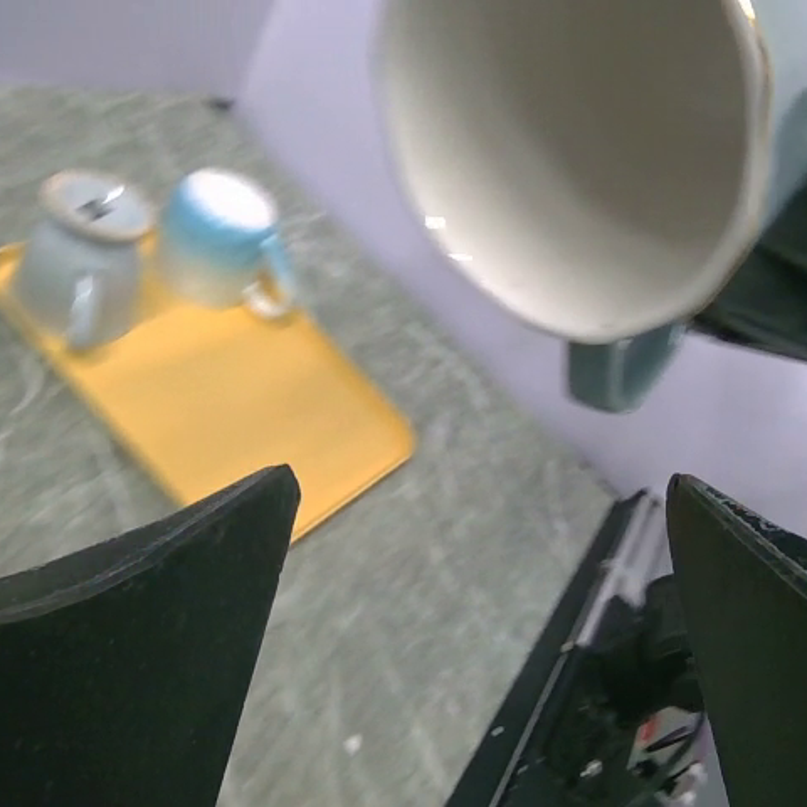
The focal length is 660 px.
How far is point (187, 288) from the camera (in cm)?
55.9
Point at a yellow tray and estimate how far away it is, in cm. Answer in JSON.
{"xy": [212, 395], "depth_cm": 52.3}
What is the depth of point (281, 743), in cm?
39.5
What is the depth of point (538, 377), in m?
0.81
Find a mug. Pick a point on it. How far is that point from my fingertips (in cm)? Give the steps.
Where the fingertips would meet: pixel (477, 486), depth ≈ 14.9 cm
Mug: pixel (221, 244), depth ≈ 53.3 cm
Ahead = object depth - fingertip depth = 53.3 - 14.9 = 38.4 cm
Right of the fingertips ≈ -22.4 cm
Down from the fingertips ≈ -15.1 cm
Distance = √(ahead² + right² + down²) = √(38.4² + (-22.4)² + (-15.1)²) = 47.0 cm
